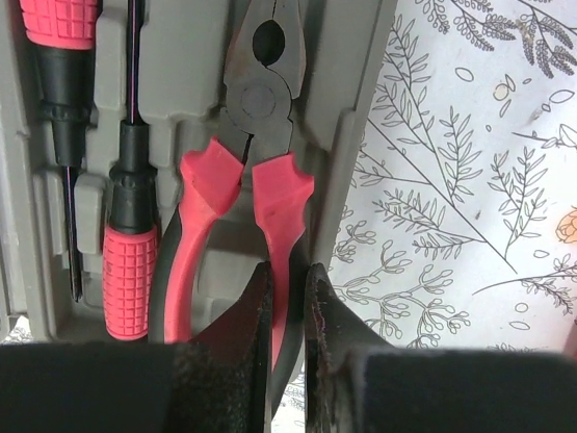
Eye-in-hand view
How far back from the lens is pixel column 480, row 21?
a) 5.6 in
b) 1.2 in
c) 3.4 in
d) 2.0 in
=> a) 5.6 in
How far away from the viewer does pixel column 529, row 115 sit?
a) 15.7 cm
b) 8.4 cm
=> a) 15.7 cm
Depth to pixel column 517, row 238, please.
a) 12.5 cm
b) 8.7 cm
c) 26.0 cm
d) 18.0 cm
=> d) 18.0 cm
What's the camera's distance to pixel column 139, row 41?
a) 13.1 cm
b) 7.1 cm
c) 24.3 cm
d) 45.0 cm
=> a) 13.1 cm
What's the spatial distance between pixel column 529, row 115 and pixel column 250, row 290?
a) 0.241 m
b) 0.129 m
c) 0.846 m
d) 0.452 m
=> b) 0.129 m
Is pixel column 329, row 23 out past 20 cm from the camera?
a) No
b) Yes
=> a) No
